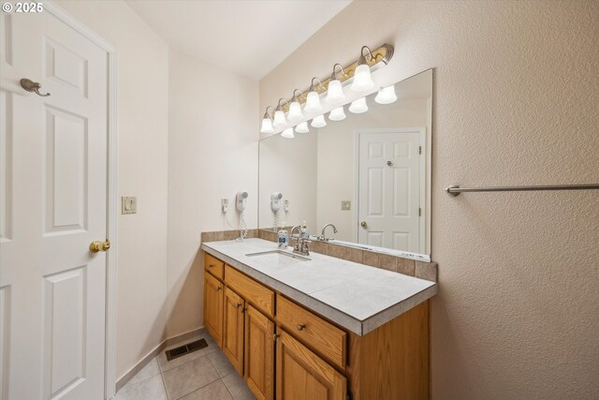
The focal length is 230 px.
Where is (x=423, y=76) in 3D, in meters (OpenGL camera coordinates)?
(0.60, 0.60, -1.13)

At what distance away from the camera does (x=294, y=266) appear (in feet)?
4.49

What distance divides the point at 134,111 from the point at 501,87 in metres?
2.02

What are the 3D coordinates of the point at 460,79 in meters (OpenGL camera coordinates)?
(0.71, 0.53, -1.02)

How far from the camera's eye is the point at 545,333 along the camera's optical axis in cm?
81

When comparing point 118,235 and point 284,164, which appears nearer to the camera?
point 118,235

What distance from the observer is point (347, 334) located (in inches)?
31.9

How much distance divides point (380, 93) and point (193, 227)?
1752mm

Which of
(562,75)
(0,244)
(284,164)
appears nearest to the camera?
(562,75)

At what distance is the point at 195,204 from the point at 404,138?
1702mm

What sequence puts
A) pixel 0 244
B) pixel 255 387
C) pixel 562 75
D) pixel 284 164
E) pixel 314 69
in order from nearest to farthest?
pixel 562 75 < pixel 0 244 < pixel 255 387 < pixel 314 69 < pixel 284 164

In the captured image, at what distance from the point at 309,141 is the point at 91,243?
60.0 inches

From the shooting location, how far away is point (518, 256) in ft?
2.86

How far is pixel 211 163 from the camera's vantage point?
212cm

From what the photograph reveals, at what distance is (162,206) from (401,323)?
177 cm

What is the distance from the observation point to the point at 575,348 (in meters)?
0.76

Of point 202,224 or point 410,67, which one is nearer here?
point 410,67

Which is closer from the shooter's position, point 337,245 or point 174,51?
point 337,245

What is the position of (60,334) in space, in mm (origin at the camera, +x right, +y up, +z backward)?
(-1168, -658, -1140)

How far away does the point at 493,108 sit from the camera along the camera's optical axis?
0.93 metres

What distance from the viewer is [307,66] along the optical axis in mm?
1835

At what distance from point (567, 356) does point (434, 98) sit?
108 centimetres

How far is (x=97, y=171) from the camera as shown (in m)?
1.30
